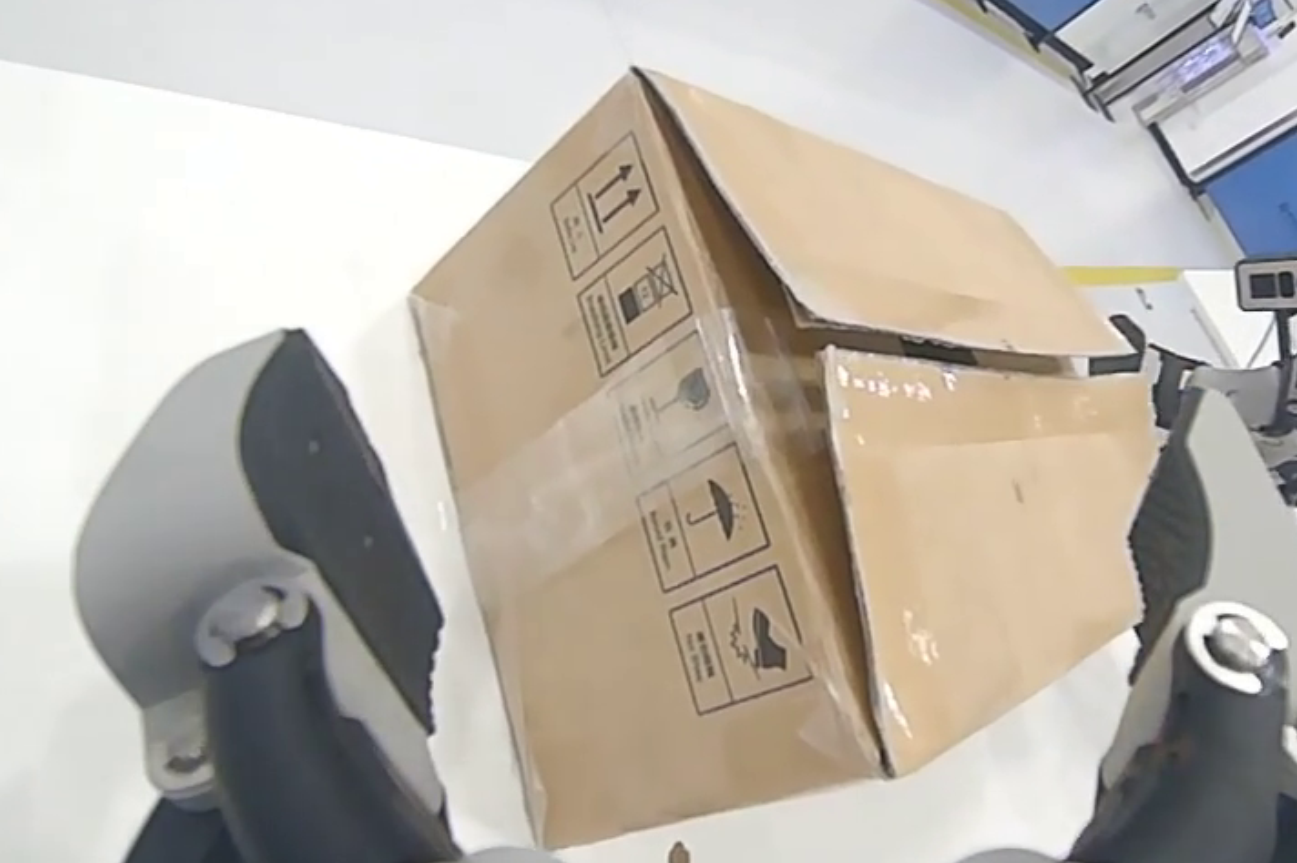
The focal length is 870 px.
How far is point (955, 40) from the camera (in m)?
3.854
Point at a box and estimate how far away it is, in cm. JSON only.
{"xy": [791, 470], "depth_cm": 26.0}
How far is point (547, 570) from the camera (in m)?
0.320
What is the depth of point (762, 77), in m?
2.259
